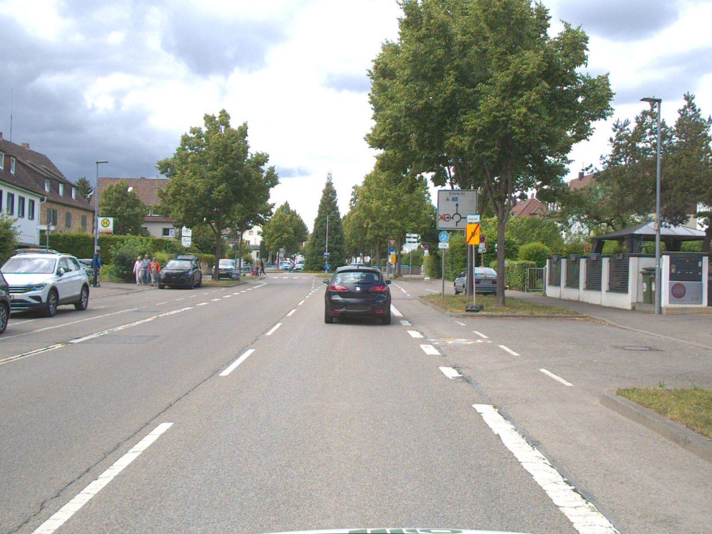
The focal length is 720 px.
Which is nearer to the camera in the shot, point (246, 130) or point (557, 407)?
point (557, 407)

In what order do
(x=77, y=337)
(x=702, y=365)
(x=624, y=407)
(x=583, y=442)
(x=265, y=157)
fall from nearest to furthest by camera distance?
(x=583, y=442) < (x=624, y=407) < (x=702, y=365) < (x=77, y=337) < (x=265, y=157)

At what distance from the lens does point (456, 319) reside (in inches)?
792

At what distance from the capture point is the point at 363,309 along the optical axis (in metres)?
17.7

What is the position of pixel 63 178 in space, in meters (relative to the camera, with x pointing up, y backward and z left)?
(8.73, -75.00, 30.34)

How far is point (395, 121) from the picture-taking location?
23.6 m

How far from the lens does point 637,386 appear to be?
27.7 ft

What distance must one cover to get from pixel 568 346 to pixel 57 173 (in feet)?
245

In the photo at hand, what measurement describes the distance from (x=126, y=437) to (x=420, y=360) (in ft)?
19.8

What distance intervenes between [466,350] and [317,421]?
6392 millimetres

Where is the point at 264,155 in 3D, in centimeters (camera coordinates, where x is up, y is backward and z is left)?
(739, -4998, 630)

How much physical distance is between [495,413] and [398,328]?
1012 centimetres

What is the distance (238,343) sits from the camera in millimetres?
13672

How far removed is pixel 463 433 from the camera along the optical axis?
6.55 metres

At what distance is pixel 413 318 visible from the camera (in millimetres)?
20473

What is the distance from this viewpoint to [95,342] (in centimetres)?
1352

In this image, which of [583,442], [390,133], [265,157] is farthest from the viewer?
[265,157]

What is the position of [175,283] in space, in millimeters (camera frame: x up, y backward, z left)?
(-865, -40153, 10029)

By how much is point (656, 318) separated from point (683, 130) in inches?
238

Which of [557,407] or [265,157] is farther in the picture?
[265,157]

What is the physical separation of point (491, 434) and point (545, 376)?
375cm

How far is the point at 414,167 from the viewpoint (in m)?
28.9

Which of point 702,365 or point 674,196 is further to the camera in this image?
point 674,196
